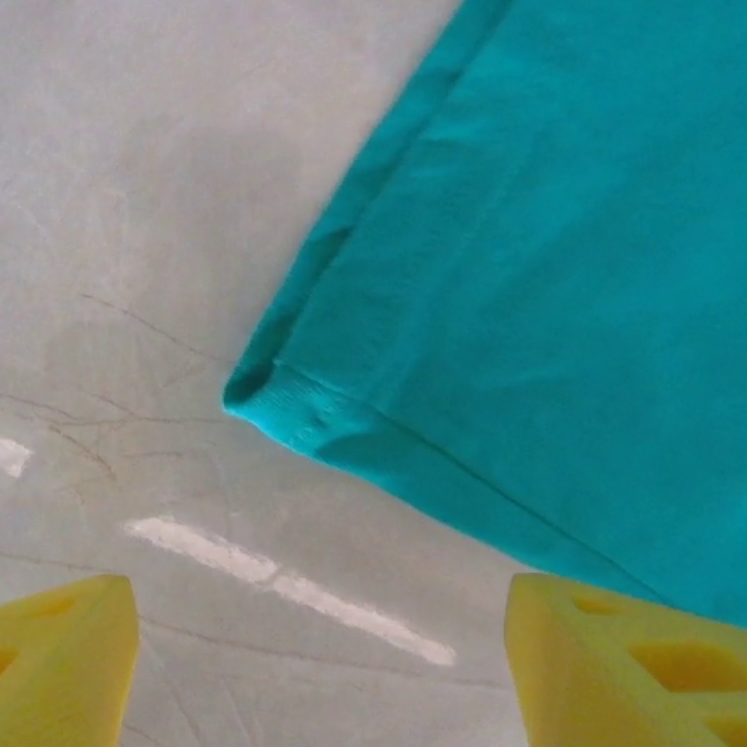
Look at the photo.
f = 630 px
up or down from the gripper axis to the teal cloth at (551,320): up
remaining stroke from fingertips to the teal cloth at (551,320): 4.2 centimetres
